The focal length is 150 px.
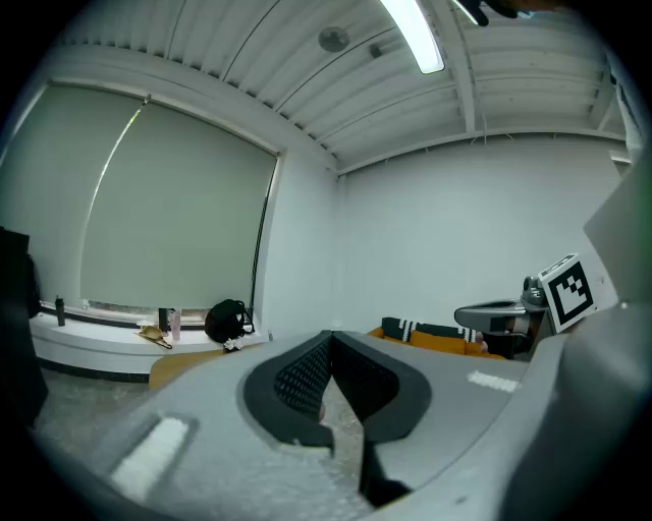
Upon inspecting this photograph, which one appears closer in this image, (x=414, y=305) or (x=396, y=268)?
(x=414, y=305)

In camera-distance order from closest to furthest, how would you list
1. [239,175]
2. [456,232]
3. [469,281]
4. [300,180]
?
[469,281] → [456,232] → [239,175] → [300,180]

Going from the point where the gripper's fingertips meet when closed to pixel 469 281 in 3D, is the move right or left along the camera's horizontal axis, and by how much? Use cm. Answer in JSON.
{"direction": "right", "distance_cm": 133.8}

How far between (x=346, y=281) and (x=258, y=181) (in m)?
1.685

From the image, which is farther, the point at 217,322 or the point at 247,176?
the point at 247,176

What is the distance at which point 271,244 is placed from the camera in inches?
60.27

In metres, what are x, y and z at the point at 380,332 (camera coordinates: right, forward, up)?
(0.543, 1.481, -0.784)

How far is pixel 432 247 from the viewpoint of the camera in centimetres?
144.5

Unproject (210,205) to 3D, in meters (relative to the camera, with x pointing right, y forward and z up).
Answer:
(-1.149, 1.239, 0.515)

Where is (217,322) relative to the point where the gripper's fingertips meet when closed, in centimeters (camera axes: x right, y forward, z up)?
(-93.8, 96.1, -48.6)

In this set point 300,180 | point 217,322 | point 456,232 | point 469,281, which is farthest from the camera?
point 300,180

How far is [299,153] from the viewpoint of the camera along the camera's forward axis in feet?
5.808

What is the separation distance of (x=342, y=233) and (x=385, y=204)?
720 mm

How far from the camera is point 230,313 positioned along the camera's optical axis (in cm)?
116.1

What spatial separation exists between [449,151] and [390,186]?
34.90 inches

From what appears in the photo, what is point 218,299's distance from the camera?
1.312m

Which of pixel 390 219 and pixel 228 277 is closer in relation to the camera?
pixel 228 277

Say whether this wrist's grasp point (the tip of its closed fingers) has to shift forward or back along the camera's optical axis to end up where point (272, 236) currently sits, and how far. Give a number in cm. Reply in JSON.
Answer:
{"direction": "forward", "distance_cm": 142.7}

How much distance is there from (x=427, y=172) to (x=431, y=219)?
24.07 inches

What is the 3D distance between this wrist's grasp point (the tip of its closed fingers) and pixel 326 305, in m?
2.117

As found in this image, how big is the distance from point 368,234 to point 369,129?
1367 millimetres

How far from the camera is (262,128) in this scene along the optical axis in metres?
1.368

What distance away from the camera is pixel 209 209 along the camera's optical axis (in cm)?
123.3

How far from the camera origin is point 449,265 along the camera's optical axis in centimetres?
131.2

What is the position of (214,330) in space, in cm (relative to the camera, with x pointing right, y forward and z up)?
(-96.6, 105.7, -61.4)

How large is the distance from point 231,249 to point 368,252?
1580 mm

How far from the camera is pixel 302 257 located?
1824 mm
